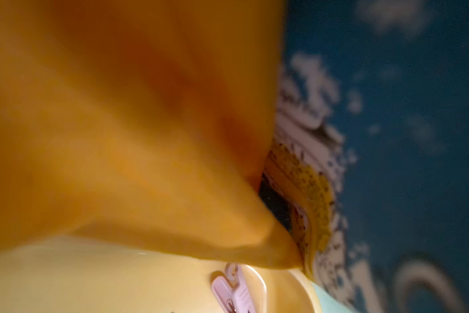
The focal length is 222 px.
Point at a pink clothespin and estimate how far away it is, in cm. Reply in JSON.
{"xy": [238, 308], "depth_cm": 17.4}
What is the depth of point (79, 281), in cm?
15.4
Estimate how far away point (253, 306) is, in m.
0.183
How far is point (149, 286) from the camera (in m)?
0.165
